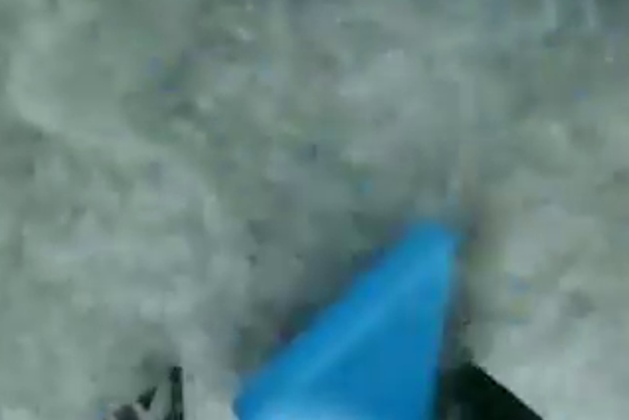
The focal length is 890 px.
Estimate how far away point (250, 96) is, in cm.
9.9
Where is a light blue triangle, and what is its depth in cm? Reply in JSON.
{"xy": [353, 385], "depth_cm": 10.7}
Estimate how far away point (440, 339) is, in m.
0.107
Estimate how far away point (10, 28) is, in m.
0.094
